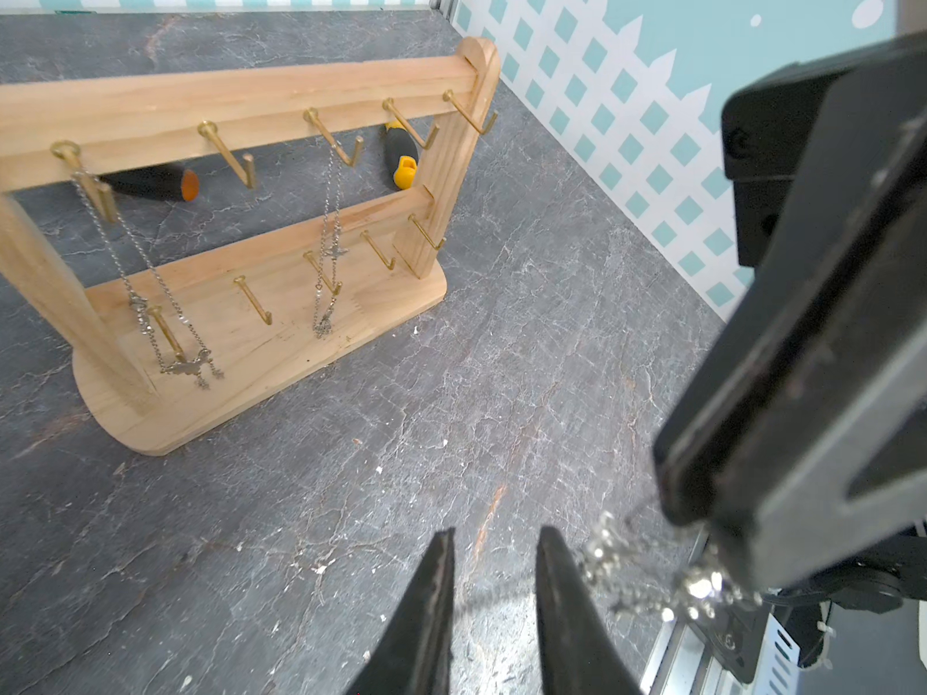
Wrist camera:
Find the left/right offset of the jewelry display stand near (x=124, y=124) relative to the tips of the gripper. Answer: left 12.0 cm
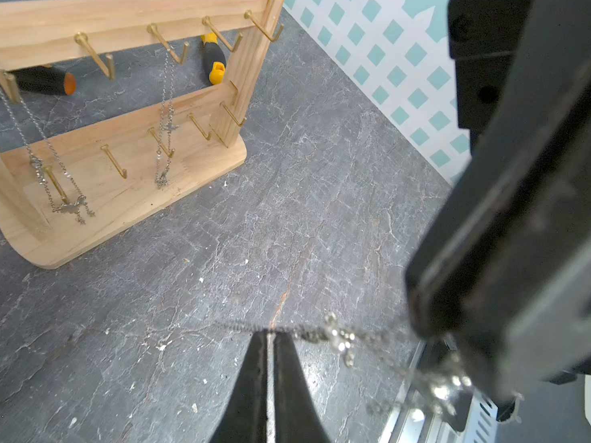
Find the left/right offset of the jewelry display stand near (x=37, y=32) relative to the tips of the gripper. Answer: left 11.0 cm
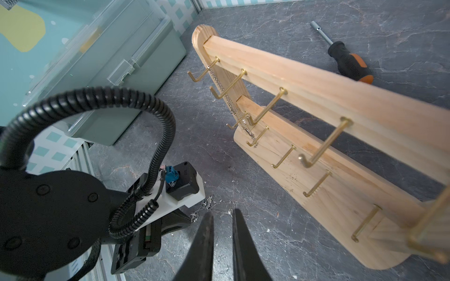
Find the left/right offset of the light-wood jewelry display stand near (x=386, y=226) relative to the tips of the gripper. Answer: right 18.0 cm
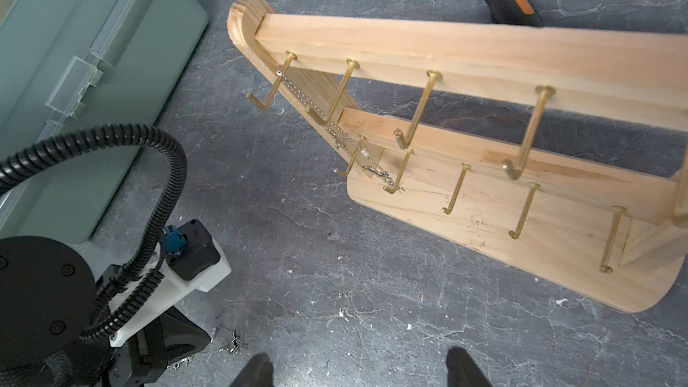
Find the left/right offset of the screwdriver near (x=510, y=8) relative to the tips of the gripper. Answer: right 13.4 cm
